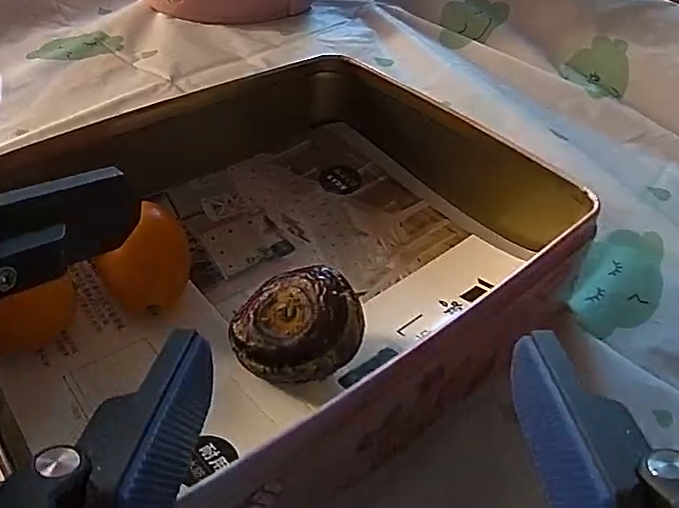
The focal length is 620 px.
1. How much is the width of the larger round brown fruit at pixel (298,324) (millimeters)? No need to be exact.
about 40 millimeters
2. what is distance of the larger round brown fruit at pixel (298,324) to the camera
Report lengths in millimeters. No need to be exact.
about 174 millimeters
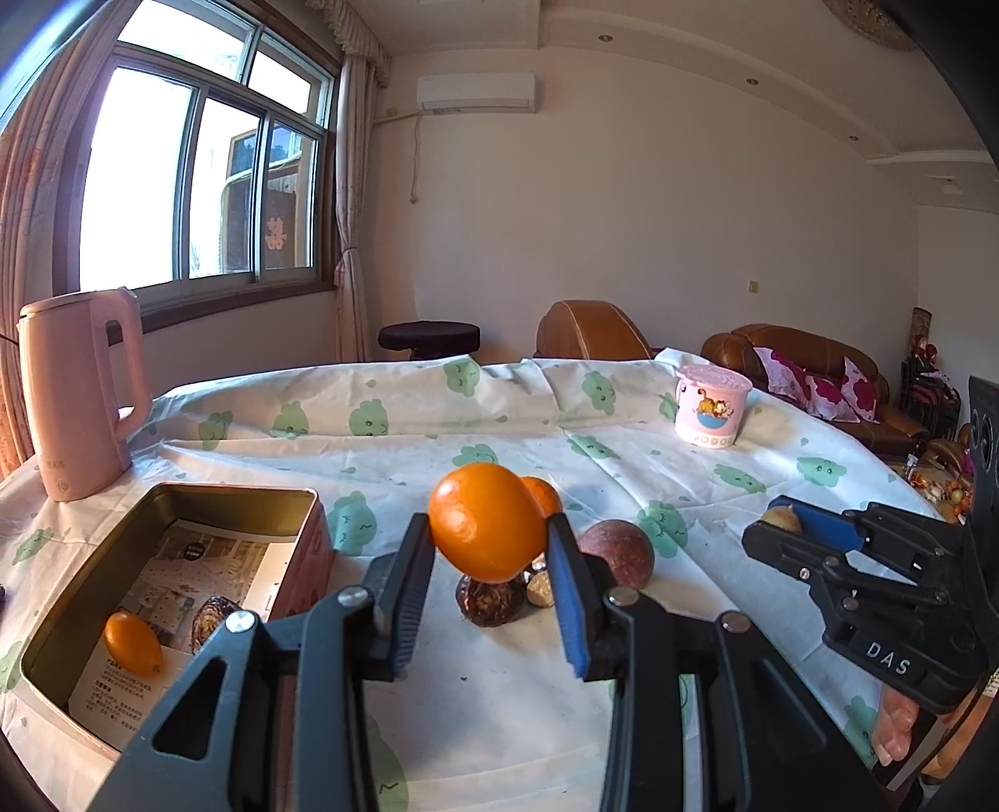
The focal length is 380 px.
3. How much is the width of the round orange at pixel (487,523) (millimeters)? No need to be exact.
about 32 millimeters
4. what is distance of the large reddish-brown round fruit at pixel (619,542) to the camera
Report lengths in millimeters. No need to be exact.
about 195 millimeters
